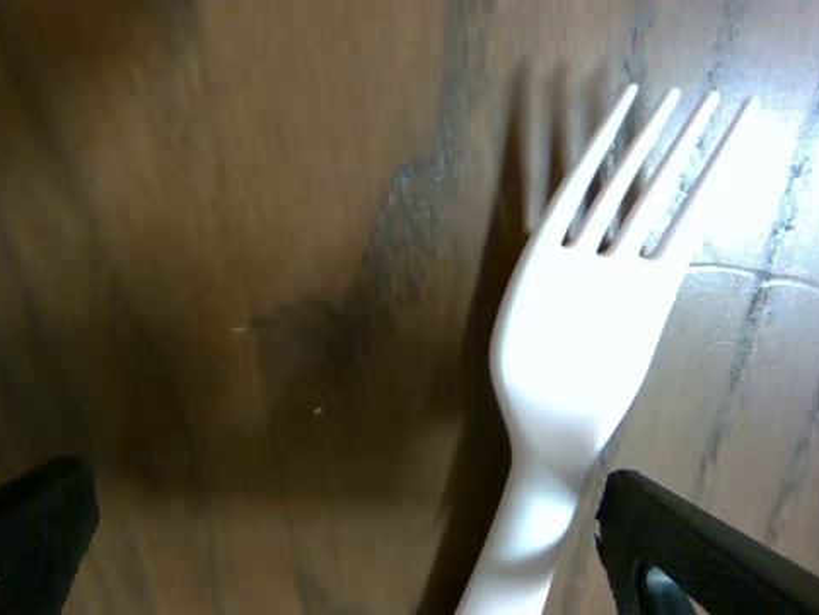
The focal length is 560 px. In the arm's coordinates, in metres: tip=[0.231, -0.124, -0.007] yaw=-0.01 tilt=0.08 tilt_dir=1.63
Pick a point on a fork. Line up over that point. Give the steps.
Fork: at (589, 298)
Where the gripper would land: (342, 485)
Error right in the picture ≈ 0.037 m
Error up in the picture ≈ 0.037 m
Picture right, in the arm's axes = (cos(yaw), sin(yaw)) = (cos(-0.01), sin(-0.01)) = (1.000, -0.010)
Picture up, in the arm's axes = (-sin(yaw), cos(yaw)) = (0.010, 1.000)
Move = error right × picture right + error up × picture up = 0.037 × (1.000, -0.010) + 0.037 × (0.010, 1.000) = (0.037, 0.037) m
New position = tip + move = (0.231, -0.124) + (0.037, 0.037) = (0.268, -0.087) m
Length of the move = √(0.037² + 0.037²) = 0.052 m
Already lined up (within 0.02 m)? 0.052 ≥ 0.02, so no
